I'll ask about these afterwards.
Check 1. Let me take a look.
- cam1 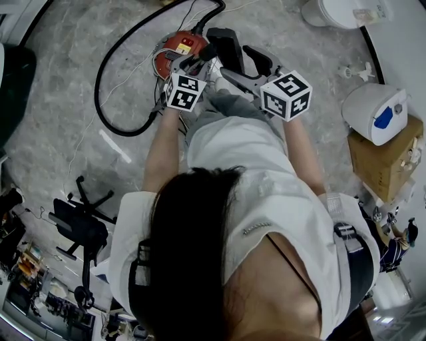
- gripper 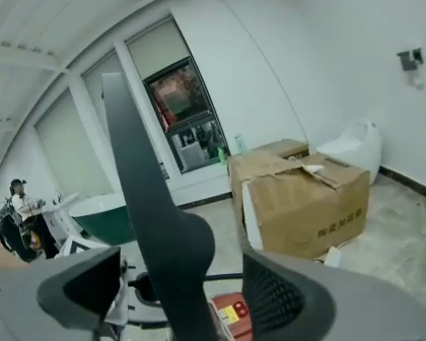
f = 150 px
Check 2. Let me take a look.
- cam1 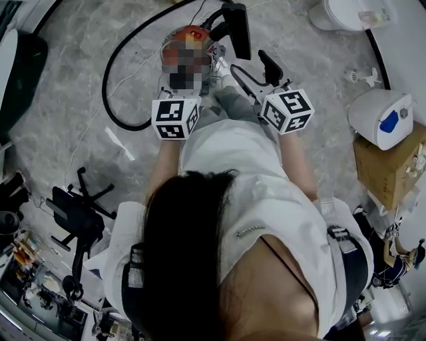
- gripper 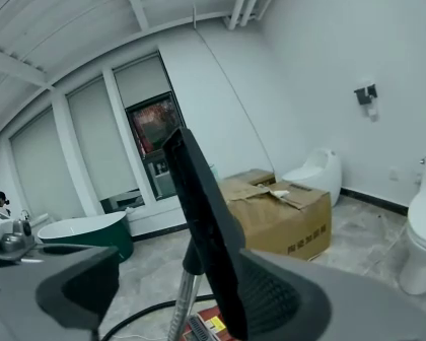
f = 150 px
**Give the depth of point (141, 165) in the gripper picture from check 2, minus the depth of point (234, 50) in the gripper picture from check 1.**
39 cm

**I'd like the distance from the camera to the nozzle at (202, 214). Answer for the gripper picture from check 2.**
16 cm

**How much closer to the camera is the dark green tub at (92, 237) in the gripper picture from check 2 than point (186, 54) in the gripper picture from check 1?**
45 cm

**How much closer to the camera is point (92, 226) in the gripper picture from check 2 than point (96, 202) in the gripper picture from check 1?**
33 cm

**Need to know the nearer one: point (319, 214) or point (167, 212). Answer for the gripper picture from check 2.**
point (319, 214)

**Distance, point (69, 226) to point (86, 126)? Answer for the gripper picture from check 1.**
171 cm

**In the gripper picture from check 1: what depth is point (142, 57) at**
164 cm

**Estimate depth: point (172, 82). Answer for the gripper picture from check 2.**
177 cm

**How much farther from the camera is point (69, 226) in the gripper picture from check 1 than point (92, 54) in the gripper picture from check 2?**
40 cm

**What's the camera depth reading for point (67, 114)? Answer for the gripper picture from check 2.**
159 cm

